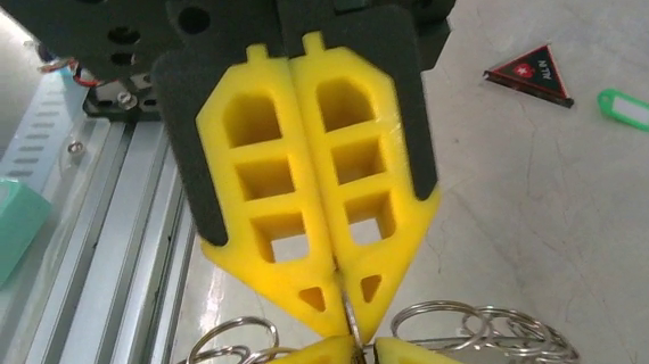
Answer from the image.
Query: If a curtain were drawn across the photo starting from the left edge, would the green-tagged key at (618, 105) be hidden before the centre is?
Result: no
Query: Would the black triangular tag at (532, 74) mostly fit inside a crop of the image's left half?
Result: no
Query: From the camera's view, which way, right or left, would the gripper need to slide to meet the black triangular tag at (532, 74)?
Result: right
